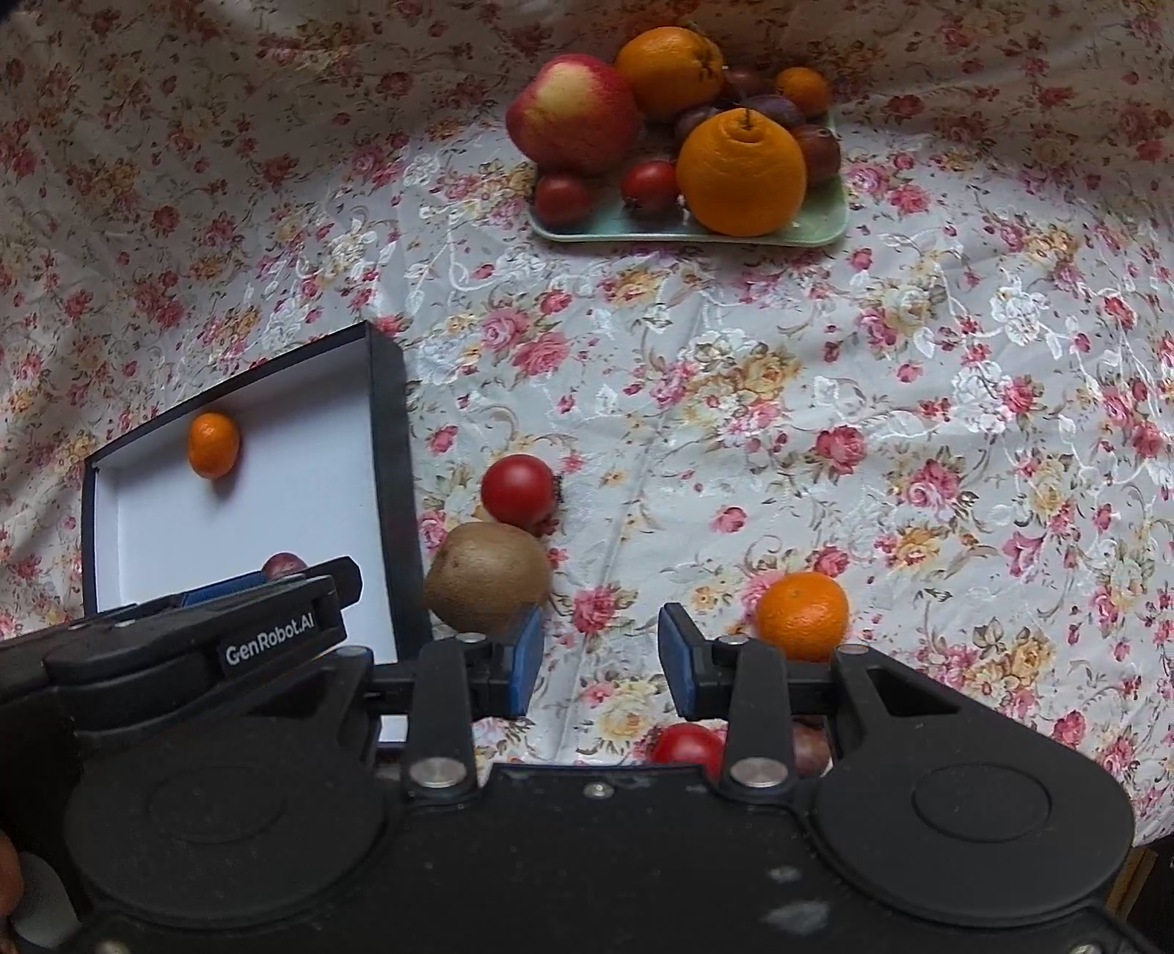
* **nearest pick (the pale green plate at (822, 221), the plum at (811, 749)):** plum
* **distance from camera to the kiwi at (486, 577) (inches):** 9
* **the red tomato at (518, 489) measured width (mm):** 36
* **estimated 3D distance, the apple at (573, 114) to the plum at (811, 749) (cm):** 32
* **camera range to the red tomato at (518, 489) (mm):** 240
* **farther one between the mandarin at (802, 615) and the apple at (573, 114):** apple
